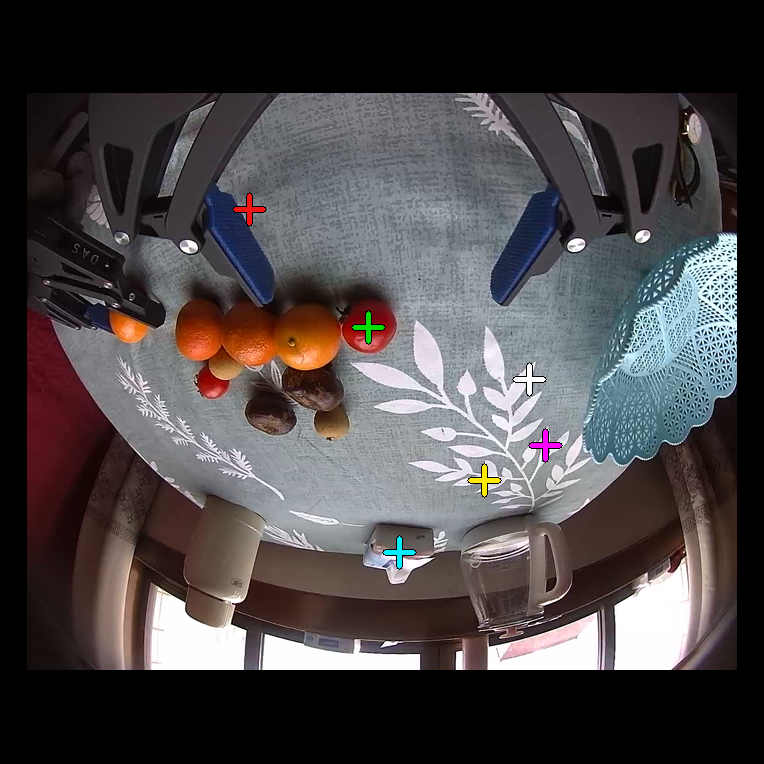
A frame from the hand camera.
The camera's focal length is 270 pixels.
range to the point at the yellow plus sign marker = 27.2 centimetres.
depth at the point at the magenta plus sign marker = 22.8 centimetres.
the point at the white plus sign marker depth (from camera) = 18.1 centimetres.
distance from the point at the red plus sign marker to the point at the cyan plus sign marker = 42.8 centimetres.
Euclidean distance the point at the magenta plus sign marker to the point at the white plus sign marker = 9.4 centimetres.
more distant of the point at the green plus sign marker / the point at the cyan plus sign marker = The point at the cyan plus sign marker.
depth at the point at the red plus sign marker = 11.1 centimetres.
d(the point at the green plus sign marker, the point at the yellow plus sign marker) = 22.5 centimetres.
